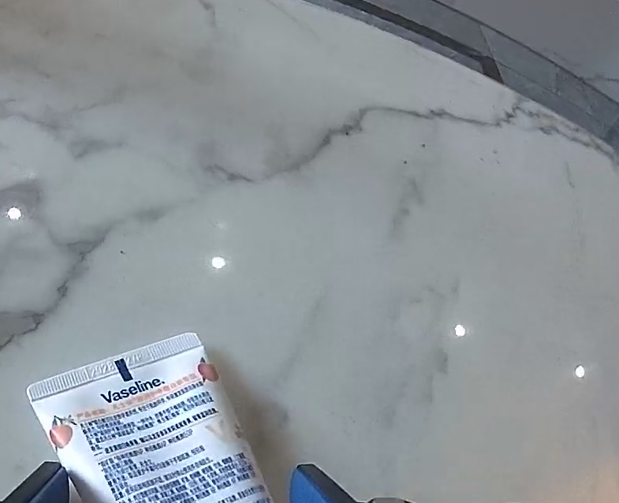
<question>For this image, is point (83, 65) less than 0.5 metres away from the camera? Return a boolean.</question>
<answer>True</answer>
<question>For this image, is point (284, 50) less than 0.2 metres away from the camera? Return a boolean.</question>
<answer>False</answer>
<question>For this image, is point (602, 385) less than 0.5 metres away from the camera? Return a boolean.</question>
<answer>True</answer>
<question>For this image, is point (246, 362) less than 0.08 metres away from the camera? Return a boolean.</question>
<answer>False</answer>
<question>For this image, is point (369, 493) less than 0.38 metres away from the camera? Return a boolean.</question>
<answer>True</answer>
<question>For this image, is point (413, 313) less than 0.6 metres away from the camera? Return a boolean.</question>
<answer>True</answer>
